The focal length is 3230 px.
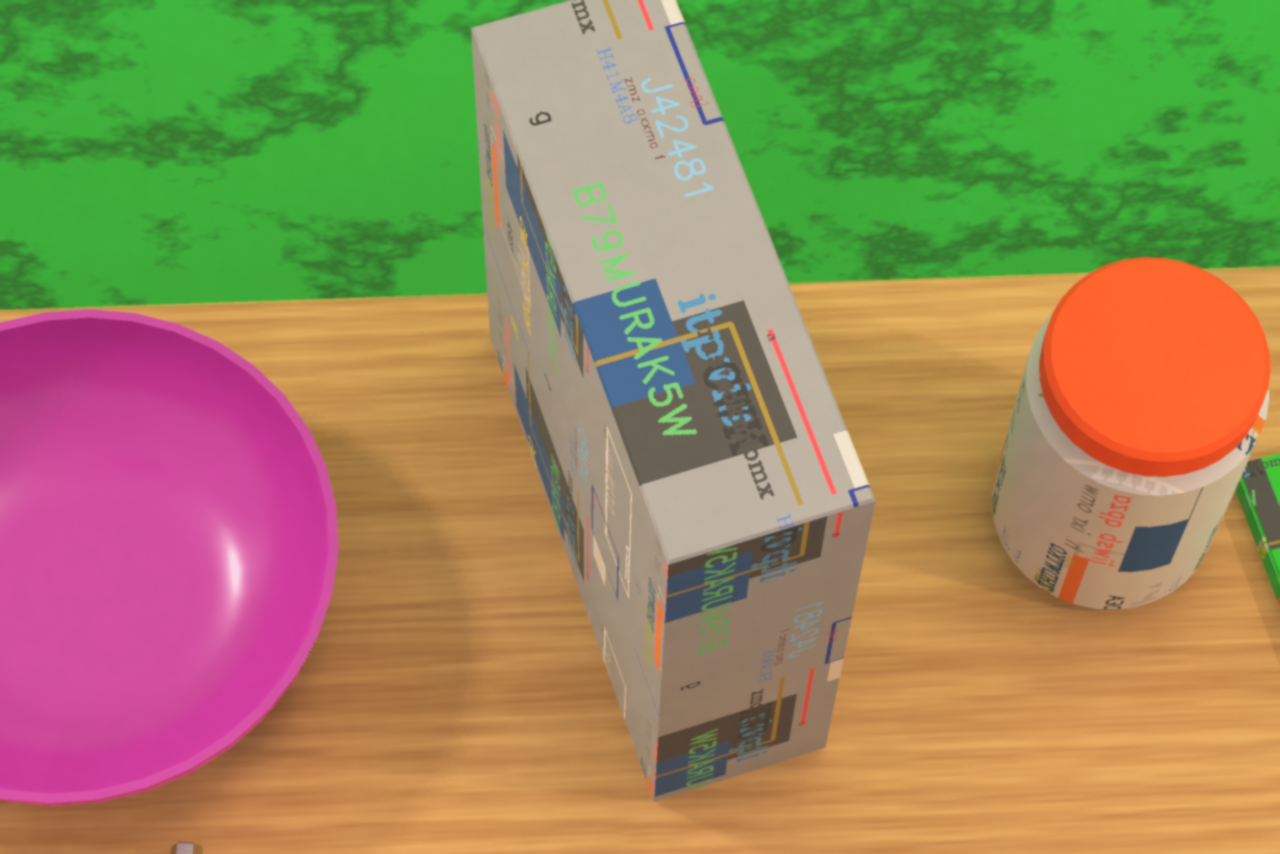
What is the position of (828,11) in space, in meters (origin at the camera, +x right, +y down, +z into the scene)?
(0.078, -0.173, 1.344)

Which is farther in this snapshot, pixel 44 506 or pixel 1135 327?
pixel 44 506

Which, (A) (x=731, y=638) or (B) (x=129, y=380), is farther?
(B) (x=129, y=380)

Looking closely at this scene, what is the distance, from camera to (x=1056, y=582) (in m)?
1.036

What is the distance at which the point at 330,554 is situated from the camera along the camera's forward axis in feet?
3.305

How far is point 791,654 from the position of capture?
937 millimetres

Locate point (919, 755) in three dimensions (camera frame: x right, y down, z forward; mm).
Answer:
(89, 105, 1028)

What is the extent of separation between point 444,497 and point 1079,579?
0.685 feet

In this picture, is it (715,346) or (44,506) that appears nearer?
(715,346)

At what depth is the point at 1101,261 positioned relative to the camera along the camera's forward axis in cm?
156.1

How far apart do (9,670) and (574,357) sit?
24.6 centimetres

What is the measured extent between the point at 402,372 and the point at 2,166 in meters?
0.413

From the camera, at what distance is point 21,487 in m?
1.058

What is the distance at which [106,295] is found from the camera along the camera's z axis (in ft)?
5.069

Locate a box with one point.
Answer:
(666, 389)

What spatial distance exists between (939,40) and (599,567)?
460mm

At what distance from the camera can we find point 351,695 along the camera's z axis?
1.034 metres

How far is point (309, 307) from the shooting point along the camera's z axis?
3.583ft
